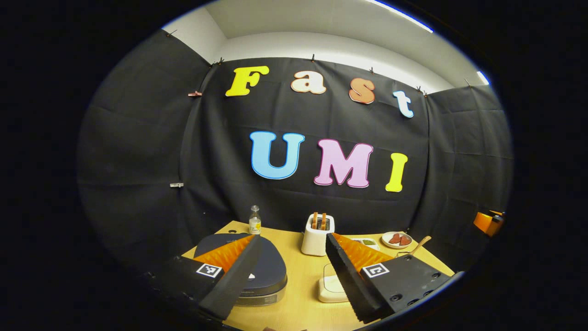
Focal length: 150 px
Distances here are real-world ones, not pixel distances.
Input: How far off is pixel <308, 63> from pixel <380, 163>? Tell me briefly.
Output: roughly 97.9 cm
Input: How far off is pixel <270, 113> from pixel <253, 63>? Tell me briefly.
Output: roughly 62.1 cm
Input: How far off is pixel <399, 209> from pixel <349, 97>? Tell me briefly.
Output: roughly 93.6 cm
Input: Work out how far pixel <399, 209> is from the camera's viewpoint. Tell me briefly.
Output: Close to 77.8 cm.
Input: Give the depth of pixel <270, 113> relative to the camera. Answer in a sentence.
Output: That's 86.7 cm.
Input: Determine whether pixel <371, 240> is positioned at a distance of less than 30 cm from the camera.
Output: no
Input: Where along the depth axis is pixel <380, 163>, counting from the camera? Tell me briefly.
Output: 80.9 cm.
